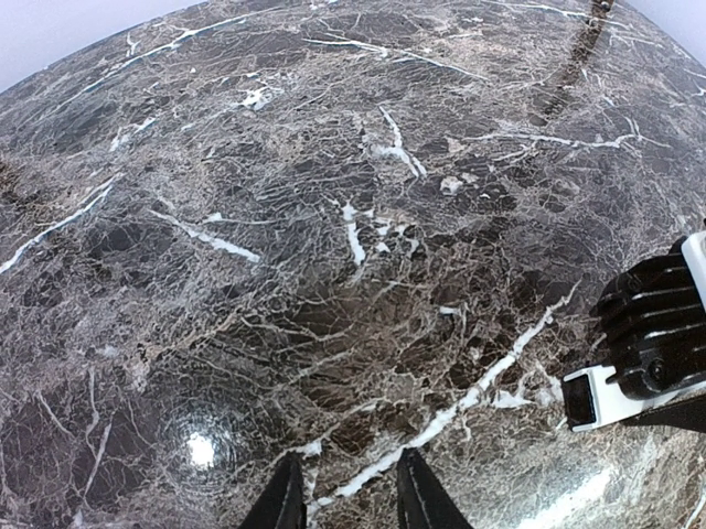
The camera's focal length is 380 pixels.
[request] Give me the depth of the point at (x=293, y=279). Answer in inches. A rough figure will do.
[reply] 8
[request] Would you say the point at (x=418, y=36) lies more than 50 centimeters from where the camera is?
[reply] no
